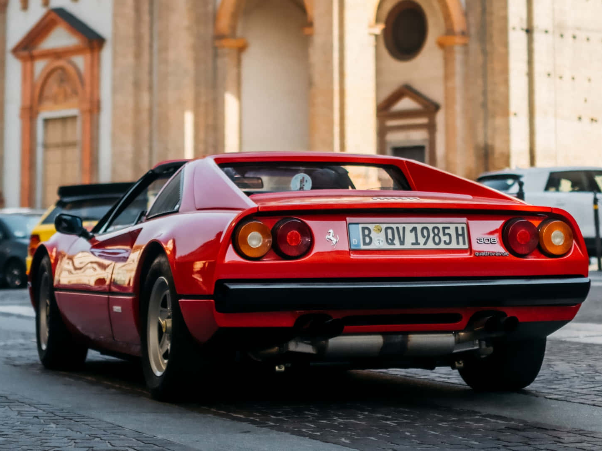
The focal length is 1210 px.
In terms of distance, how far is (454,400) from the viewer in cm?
609

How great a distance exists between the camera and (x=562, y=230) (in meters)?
5.72

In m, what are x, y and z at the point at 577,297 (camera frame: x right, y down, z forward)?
(1.29, 0.34, 5.67)

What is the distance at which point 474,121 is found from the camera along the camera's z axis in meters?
32.0

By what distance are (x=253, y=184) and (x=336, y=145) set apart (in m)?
23.8

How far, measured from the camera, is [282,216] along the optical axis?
5.32 m

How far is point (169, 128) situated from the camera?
1336 inches

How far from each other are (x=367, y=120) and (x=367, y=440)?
25937mm

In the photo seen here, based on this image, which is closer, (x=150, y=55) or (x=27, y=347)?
(x=27, y=347)

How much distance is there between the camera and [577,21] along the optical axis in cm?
3295

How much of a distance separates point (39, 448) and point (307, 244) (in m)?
1.43

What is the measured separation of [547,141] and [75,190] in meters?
18.5

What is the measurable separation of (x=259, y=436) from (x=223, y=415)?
0.66 m

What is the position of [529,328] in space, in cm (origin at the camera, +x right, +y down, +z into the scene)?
(106, 48, 566)

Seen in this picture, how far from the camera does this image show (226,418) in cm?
546

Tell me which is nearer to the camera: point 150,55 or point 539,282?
point 539,282

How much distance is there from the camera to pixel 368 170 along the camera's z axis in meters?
7.28

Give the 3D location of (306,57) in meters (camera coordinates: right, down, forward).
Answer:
(0.16, -5.01, 36.00)

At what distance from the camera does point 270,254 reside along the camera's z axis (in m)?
5.27

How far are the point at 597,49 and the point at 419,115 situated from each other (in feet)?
17.3

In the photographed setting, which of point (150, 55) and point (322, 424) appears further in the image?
point (150, 55)

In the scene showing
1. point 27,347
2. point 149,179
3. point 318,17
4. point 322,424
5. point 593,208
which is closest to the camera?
point 322,424

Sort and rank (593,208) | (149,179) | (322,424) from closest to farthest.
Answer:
(322,424)
(149,179)
(593,208)
